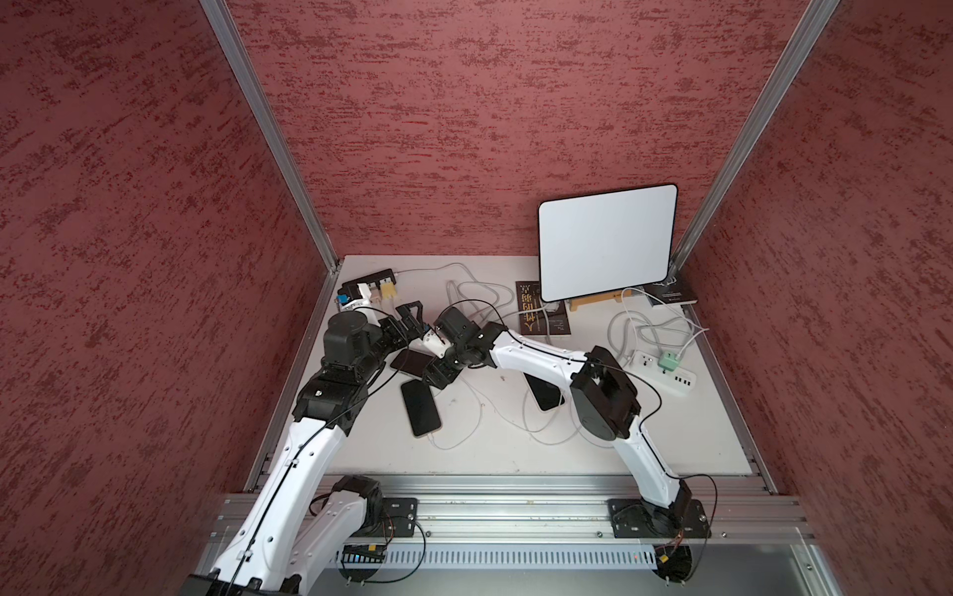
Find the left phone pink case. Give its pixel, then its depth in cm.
(417, 393), 92.9 cm
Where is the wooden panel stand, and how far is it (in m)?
(574, 305), 1.082 m
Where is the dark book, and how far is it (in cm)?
(538, 317), 107.7 cm
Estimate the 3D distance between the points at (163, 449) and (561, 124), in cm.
105.7
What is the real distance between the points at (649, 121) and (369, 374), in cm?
88.3
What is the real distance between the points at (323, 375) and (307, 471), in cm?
14.5
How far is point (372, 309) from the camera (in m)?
0.593
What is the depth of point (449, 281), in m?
1.150
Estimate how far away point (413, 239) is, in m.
1.196
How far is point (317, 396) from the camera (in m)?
0.511
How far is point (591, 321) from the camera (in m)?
1.077
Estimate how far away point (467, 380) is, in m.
0.959
